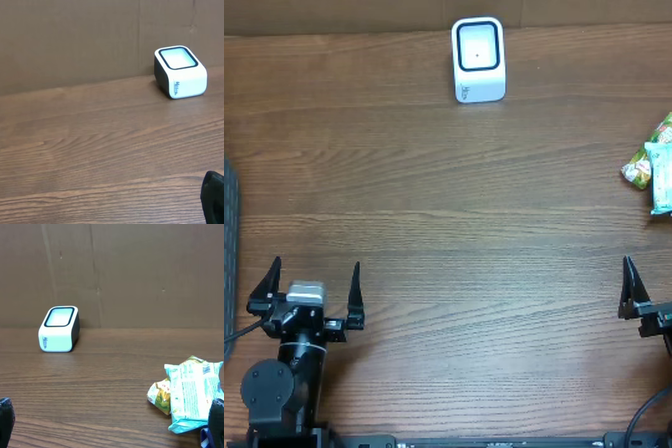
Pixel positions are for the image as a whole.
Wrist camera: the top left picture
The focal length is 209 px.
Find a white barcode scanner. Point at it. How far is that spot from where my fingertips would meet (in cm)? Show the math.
Where the fingertips would meet: at (86, 182), depth ≈ 9.5 cm
White barcode scanner: at (180, 71), depth ≈ 46.7 cm
Ahead = object depth − fingertip depth = 46.7 − 9.5 = 37.2 cm
Right of the fingertips ≈ 20.8 cm
Down from the fingertips ≈ -11.9 cm
Straight-line distance = √(ahead² + right² + down²) = √(37.2² + 20.8² + (-11.9)²) = 44.3 cm
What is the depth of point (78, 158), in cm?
35.6
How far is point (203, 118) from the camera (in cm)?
40.9
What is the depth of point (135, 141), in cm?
37.5
